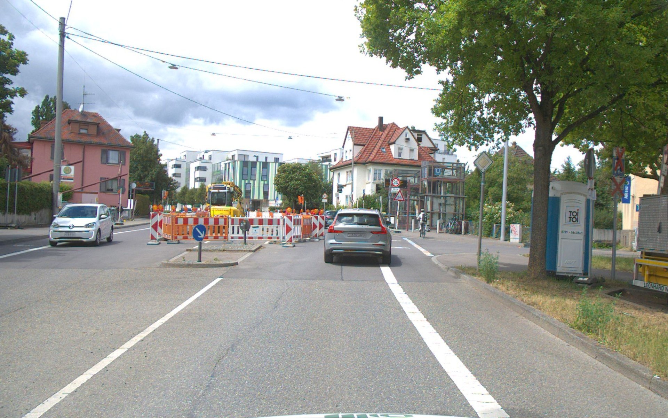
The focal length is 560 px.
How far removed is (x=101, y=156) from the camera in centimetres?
5896

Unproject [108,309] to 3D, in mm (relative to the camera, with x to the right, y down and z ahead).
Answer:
(-3390, 1456, 8241)

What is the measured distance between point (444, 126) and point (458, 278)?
4.32 meters

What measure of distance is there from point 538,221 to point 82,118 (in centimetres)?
5931

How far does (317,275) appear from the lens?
42.0ft

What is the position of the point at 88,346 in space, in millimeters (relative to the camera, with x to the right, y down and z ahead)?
(-2736, 1460, 6125)

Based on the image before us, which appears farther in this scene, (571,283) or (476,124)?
(476,124)

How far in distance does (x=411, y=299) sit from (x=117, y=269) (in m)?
7.60

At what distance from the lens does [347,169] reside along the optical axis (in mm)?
76168

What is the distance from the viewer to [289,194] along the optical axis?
7520cm

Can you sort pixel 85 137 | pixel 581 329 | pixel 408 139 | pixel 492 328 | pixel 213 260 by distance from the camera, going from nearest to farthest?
1. pixel 581 329
2. pixel 492 328
3. pixel 213 260
4. pixel 85 137
5. pixel 408 139

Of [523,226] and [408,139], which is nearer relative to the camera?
[523,226]

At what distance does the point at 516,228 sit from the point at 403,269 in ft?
72.6

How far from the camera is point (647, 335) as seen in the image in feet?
21.1

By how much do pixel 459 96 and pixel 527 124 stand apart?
2.50 metres

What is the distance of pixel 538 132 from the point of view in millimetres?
12631

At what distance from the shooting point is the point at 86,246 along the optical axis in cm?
2042

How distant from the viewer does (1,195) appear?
27.8 meters

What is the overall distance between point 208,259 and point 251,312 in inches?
313

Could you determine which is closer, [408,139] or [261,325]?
[261,325]

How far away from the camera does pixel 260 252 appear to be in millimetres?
18736

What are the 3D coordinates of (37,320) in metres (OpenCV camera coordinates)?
(-3.99, 1.44, 7.42)

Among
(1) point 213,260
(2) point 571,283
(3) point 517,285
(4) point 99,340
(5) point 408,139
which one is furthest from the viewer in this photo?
(5) point 408,139
